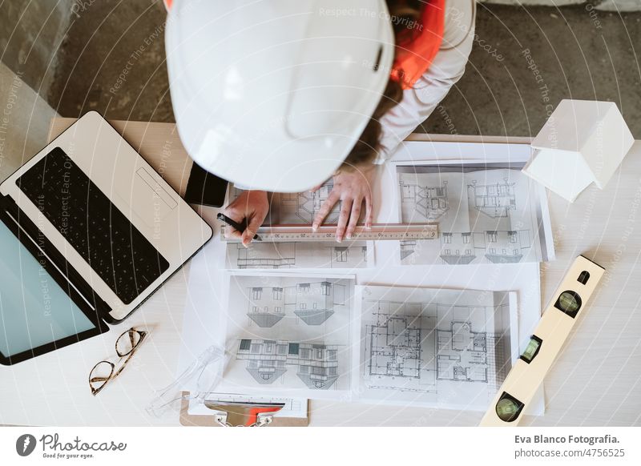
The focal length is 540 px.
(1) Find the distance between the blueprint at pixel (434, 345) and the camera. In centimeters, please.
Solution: About 99.4 cm from the camera.
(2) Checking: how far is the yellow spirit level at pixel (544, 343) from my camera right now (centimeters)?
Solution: Roughly 96.8 cm.
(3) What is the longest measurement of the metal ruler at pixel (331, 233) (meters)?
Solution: Looks like 0.409 m.
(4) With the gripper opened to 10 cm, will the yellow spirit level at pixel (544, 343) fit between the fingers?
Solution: yes
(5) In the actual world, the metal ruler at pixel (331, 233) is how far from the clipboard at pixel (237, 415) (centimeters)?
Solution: Looks like 37.4 cm.
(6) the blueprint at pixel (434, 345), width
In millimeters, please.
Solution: Best guess: 282 mm.
